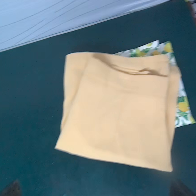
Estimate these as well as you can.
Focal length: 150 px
the lemon-print skirt at 182,108 depth estimate (centimetres)	32.6
the yellow skirt at 117,112 span across (centimetres)	23.6
sensor-to-yellow skirt at 117,112 distance (centimetres)	31.5
